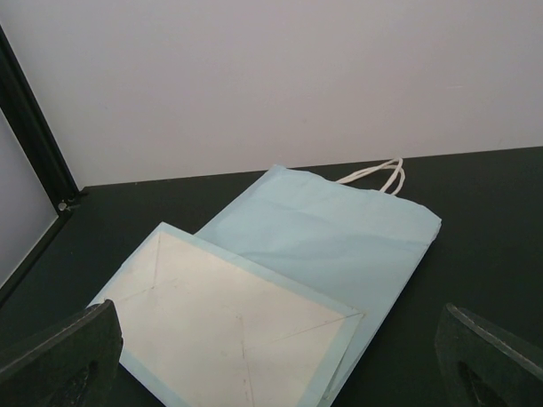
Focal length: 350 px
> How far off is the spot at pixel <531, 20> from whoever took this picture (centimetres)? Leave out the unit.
41.1
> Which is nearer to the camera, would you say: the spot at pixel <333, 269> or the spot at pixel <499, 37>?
spot at pixel <333, 269>
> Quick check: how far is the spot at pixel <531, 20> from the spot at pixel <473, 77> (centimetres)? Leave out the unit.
8.3
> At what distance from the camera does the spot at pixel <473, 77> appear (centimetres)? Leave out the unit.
44.6
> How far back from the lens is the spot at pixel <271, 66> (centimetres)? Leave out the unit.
43.5
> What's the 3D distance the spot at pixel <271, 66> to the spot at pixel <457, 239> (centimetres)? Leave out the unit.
29.2
